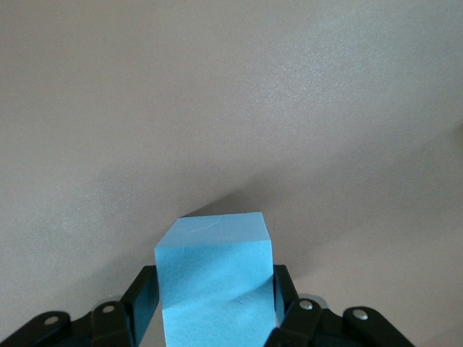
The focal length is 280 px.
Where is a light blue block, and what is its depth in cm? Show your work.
Location: (214, 260)
Edge pixels: (160, 286), (272, 278)
Size in pixels = √((272 − 160)² + (286 − 278)²) = 112 px
True size ≈ 5.6 cm
Depth = focal length × true size ÷ size in pixels = 280 × 5.6 ÷ 112 = 14.0 cm
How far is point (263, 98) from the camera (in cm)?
19.0
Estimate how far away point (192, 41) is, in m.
0.187
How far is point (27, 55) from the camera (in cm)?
18.9
